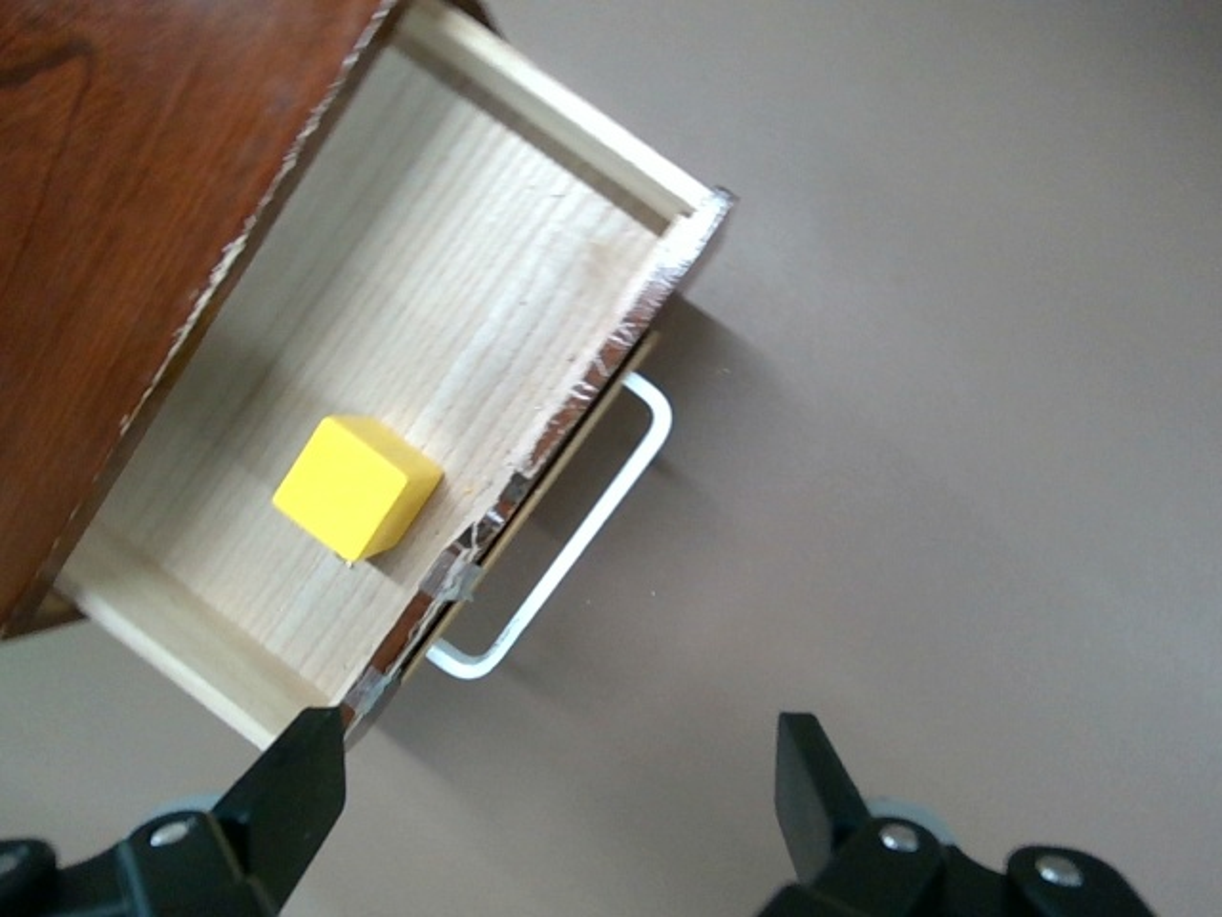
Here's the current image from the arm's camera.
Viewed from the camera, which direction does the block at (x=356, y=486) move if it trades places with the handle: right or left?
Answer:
right
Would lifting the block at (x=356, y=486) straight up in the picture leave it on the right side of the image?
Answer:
no
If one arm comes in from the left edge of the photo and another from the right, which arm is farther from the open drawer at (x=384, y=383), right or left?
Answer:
right
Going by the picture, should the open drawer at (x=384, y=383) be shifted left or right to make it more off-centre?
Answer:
left
